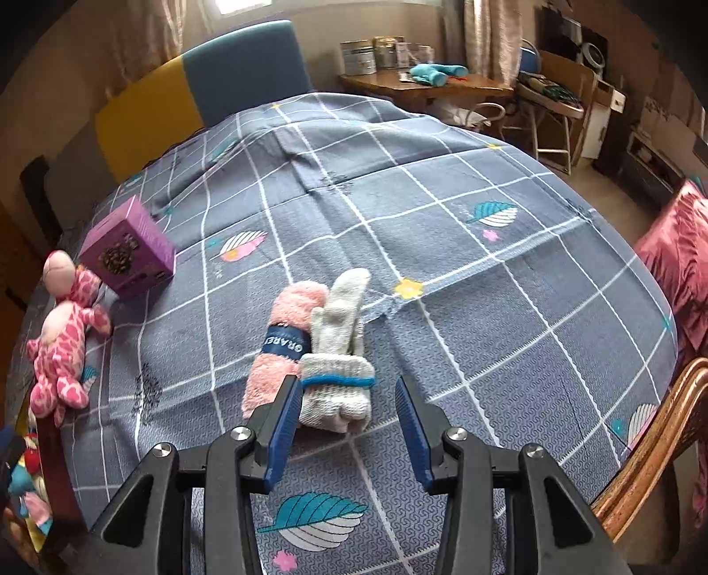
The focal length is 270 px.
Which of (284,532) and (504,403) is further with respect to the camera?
(504,403)

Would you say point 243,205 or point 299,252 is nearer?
point 299,252

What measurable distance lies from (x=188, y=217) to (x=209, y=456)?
1.545ft

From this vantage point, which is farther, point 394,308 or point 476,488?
point 394,308

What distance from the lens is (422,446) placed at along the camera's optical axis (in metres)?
0.072

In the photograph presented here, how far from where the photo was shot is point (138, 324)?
0.921ft

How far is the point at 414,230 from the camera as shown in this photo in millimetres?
289

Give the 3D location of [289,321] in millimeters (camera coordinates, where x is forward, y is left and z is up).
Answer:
(204, 45, -9)

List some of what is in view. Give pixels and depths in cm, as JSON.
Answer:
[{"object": "wooden desk", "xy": [425, 84], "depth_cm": 58.8}, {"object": "pink rolled towel", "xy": [283, 343], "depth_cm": 19.6}]

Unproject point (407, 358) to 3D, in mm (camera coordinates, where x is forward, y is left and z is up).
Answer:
(209, -47, -40)

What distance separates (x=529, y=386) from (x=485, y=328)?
0.064 meters

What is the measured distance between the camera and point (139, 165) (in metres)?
0.611

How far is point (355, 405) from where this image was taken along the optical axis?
0.162m

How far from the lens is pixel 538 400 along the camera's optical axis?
6.72 inches

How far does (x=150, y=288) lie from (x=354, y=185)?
0.325m

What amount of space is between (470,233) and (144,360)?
404 millimetres

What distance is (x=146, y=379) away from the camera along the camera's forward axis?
0.772 feet

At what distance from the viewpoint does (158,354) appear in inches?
9.96
